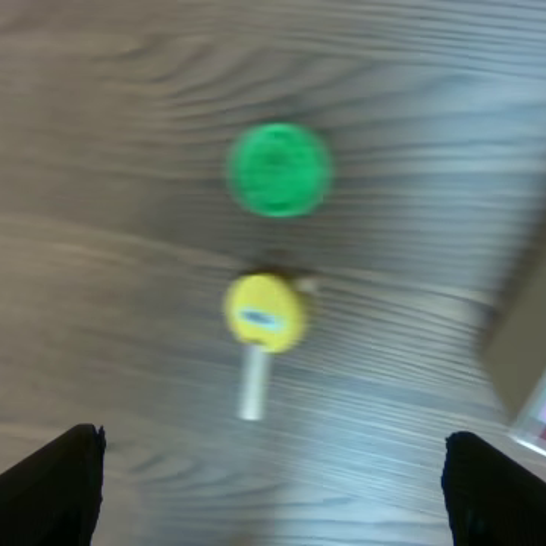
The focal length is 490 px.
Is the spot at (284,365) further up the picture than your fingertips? Yes.
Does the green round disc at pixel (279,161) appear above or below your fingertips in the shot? The green round disc at pixel (279,161) appears above the fingertips in the shot.
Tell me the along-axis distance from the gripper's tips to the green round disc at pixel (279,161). About 0.202m, forward only.
